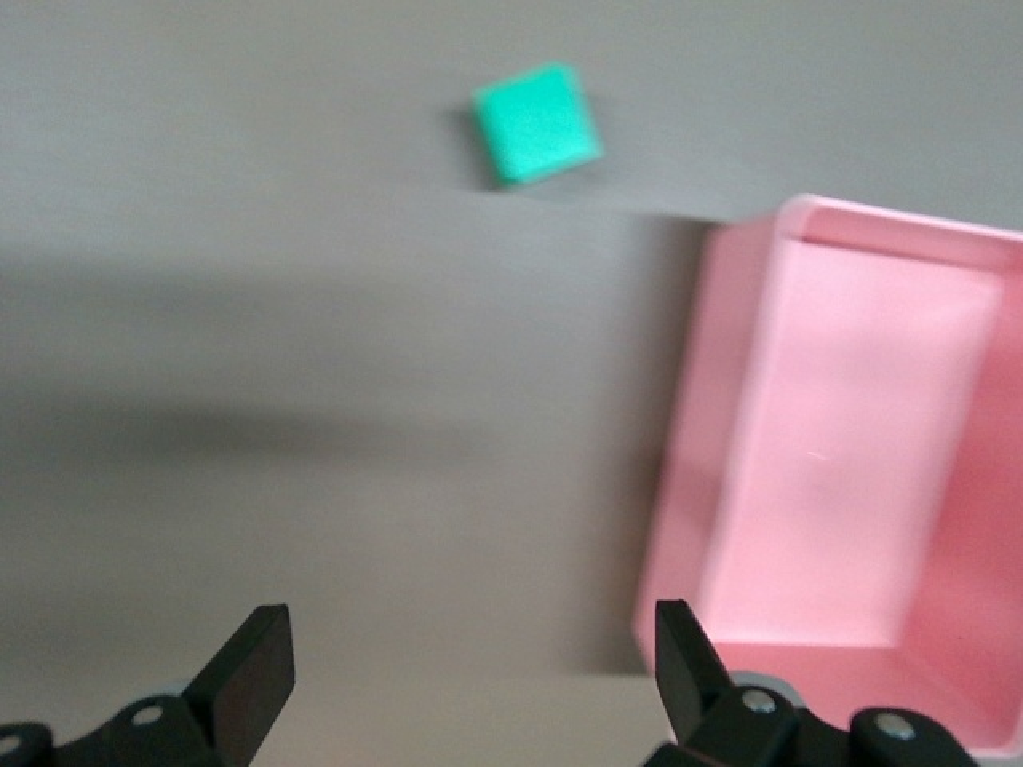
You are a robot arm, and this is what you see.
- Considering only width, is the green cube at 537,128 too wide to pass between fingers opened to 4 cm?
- Yes
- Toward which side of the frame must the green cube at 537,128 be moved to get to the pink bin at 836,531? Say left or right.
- Right
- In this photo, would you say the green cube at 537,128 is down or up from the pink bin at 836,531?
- Up
